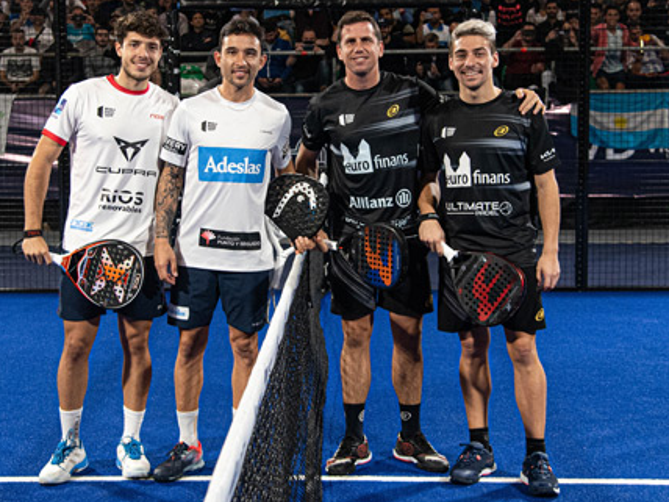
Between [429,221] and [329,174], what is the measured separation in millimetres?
642

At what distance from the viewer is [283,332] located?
344cm

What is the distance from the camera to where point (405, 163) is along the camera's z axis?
14.7ft

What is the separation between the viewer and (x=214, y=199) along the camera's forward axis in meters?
4.35

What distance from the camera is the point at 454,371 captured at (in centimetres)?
630

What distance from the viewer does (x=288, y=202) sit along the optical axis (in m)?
4.27

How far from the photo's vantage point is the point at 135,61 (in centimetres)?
429

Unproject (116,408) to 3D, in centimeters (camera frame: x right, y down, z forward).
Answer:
(-123, 89, 541)

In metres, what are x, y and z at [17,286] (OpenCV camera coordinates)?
(-3.07, 0.35, 9.22)

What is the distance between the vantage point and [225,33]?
4.28 m

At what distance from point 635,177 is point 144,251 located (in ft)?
23.9

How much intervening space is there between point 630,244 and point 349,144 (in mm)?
8357

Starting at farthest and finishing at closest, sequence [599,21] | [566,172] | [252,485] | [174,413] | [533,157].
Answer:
[599,21] → [566,172] → [174,413] → [533,157] → [252,485]

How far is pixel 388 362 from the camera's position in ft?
21.5

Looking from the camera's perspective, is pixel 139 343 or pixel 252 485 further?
pixel 139 343

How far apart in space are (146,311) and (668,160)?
745 centimetres

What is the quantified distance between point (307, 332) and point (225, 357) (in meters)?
2.07

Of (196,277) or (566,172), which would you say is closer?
(196,277)

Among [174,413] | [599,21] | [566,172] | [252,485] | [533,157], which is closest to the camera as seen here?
[252,485]

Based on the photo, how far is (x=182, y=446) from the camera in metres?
4.45

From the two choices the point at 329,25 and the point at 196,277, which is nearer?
the point at 196,277

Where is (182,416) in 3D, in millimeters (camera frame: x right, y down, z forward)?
(-711, 773, 4478)

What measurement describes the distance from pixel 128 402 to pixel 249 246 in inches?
36.6
